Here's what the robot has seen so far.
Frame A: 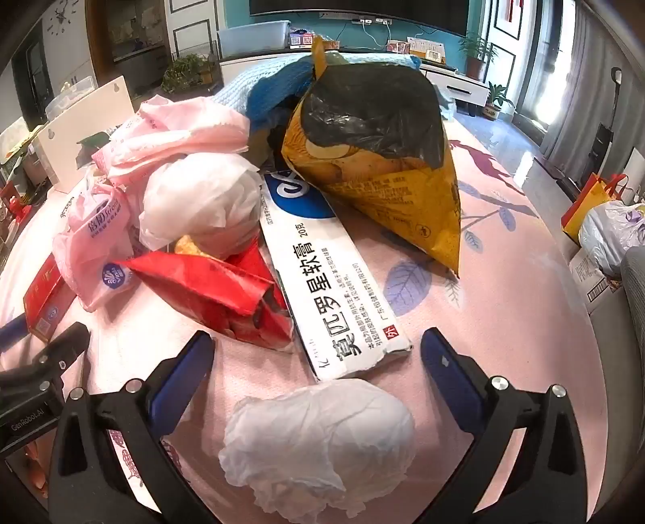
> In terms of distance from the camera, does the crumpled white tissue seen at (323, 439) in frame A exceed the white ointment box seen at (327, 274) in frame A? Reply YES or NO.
NO
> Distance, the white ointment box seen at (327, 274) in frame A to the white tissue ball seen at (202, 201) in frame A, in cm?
Somewhere around 6.6 centimeters.
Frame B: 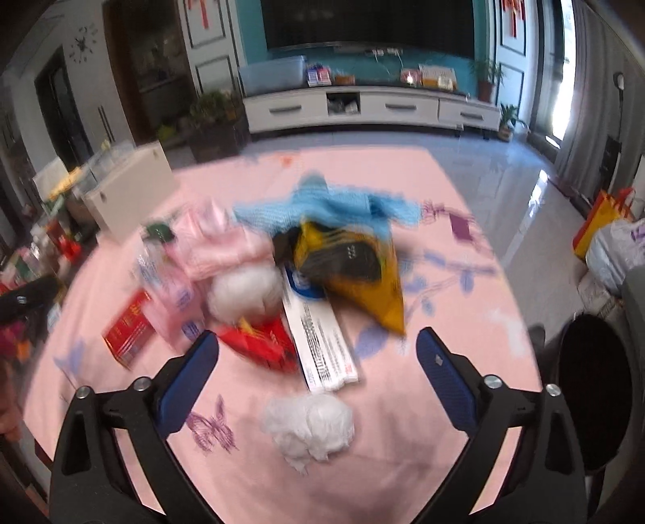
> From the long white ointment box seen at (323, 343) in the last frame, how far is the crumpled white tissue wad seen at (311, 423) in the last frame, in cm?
About 7.2 centimeters, straight-line.
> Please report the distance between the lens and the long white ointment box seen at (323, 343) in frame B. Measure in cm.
Around 20.0 centimeters.
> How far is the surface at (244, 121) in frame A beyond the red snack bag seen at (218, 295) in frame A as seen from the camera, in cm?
Looks like 3.8 centimeters.
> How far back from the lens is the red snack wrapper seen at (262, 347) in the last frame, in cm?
Maybe 16.2 centimeters.
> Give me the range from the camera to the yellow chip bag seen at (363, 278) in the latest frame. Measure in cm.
It's about 17.8 centimeters away.
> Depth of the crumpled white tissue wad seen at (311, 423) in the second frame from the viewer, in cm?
It's about 14.1 centimeters away.
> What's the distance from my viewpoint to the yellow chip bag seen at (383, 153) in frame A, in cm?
Approximately 8.7 centimeters.
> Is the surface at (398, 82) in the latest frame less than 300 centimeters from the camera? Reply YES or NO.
YES
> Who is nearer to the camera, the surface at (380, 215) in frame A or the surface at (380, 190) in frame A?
It's the surface at (380, 190) in frame A.
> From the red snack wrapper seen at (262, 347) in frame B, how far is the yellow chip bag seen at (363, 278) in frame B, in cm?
That's roughly 8.7 centimeters.
